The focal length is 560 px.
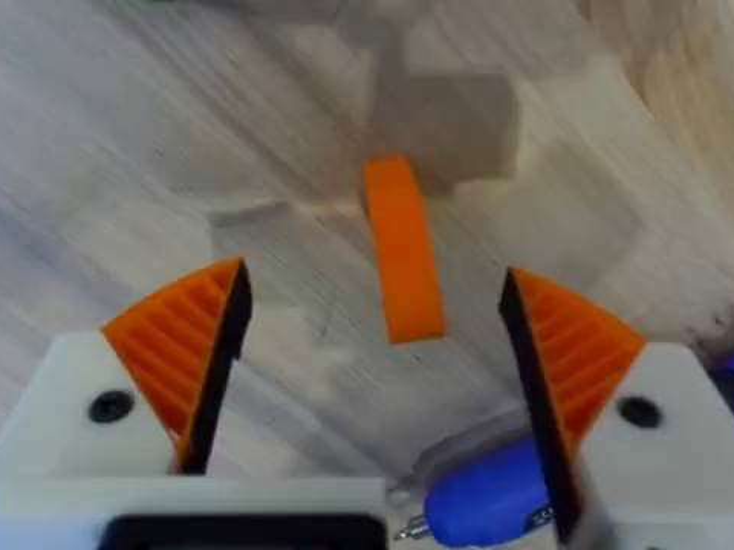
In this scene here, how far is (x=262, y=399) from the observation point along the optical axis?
30.4 centimetres

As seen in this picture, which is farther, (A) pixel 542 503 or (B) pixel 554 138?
(A) pixel 542 503

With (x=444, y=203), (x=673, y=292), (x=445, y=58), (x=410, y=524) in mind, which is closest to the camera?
(x=445, y=58)

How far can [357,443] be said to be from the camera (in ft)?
1.051

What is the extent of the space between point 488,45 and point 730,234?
15.5 cm

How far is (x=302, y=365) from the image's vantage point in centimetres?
29.6

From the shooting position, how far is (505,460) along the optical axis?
1.000 ft

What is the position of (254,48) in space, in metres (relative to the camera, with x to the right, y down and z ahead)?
(-0.046, -0.094, 0.230)

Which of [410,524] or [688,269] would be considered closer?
[688,269]

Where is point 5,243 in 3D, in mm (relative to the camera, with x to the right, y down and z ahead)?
(-168, -15, 260)

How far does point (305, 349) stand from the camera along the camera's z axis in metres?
0.292

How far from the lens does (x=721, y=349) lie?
0.994ft

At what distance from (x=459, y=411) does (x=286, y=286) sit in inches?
4.78

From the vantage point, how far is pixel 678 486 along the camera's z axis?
0.123 metres

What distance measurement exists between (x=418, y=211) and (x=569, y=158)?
9.7cm

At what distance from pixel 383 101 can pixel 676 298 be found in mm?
182

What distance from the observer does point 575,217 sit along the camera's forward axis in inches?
10.53

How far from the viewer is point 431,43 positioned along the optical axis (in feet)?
0.761

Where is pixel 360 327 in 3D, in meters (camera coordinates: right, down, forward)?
(-0.004, 0.027, 0.288)

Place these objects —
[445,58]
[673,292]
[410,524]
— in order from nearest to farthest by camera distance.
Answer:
[445,58], [673,292], [410,524]

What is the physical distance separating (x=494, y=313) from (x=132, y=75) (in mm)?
201

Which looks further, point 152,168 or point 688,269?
point 688,269

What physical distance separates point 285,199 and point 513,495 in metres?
0.191
